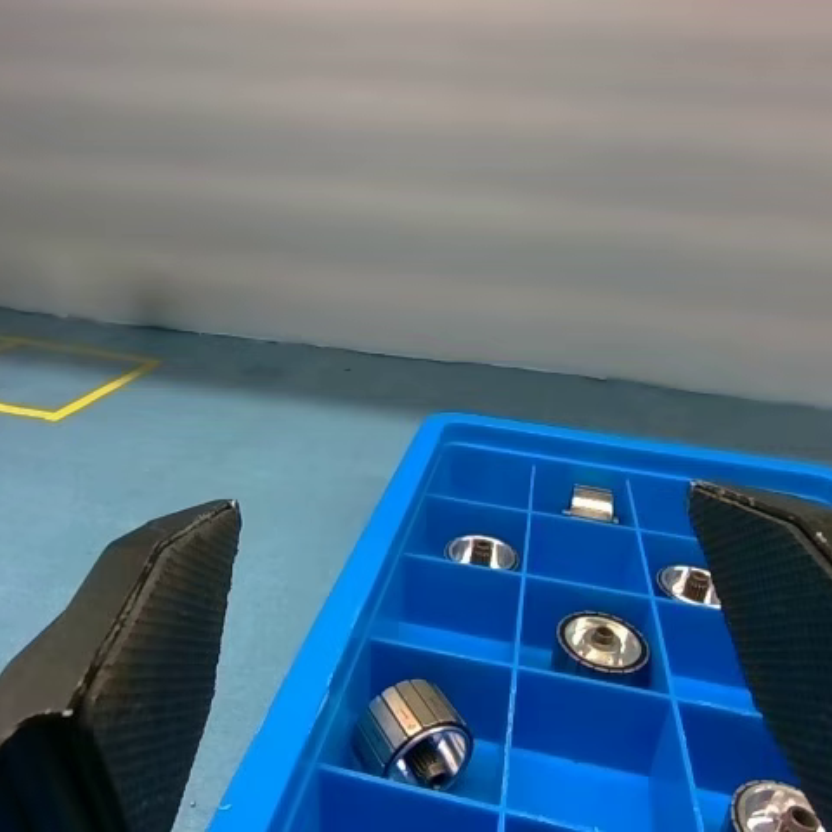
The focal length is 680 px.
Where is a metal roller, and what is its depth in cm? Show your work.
Position in the image: (411, 737)
Edges: (361, 718), (472, 746)
Apparent size = √((472 - 361)² + (746 - 718)²) = 114 px
True size ≈ 3.5 cm
Depth = focal length · true size / apparent size = 680 · 3.5 / 114 = 20.9 cm
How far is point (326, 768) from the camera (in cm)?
17.8
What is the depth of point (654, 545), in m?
0.307
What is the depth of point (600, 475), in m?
0.348
